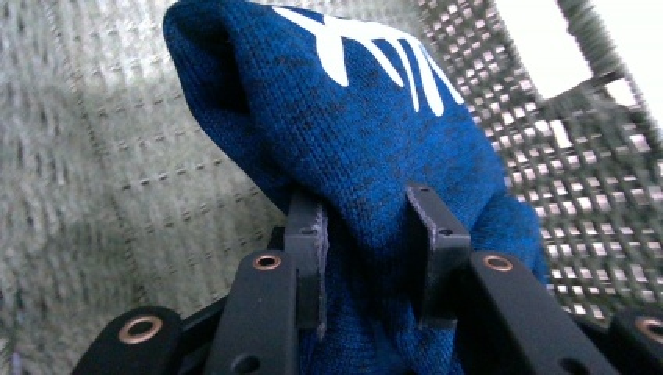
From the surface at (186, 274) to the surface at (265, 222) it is 0.05 m.
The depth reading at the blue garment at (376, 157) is 0.09 m.
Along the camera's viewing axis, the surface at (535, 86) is 0.21 m out.
